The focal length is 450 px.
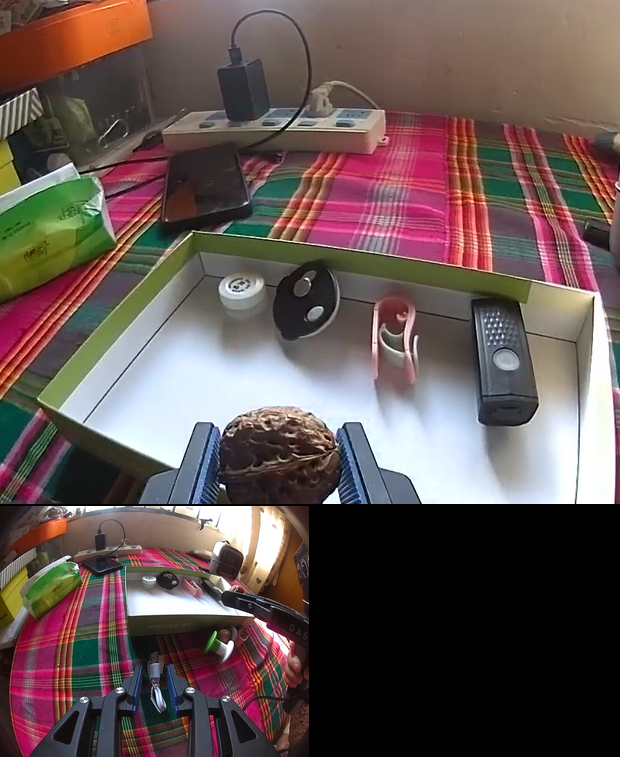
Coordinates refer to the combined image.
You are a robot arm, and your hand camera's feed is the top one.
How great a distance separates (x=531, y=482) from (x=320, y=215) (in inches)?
9.69

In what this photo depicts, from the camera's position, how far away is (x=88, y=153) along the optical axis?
1.808 feet

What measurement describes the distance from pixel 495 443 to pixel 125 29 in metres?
0.613

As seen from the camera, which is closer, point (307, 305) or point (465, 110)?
point (307, 305)

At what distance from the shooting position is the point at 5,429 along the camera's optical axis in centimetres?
20.2

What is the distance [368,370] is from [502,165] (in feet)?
0.948

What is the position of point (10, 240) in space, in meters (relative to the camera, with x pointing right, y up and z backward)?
(-0.244, 0.019, -0.310)

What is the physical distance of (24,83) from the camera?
1.545 ft

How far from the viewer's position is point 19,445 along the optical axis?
0.631ft

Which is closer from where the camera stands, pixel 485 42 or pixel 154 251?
pixel 154 251

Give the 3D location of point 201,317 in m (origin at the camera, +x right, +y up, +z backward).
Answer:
(-0.065, -0.039, -0.262)

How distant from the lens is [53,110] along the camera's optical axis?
0.514 metres

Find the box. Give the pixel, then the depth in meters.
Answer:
[587, 345], 0.192 meters

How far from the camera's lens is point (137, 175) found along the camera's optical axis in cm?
47.7

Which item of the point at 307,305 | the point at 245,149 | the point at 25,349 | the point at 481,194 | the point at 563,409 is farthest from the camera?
the point at 245,149

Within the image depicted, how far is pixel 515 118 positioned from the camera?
0.526m

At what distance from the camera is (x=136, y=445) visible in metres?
0.189
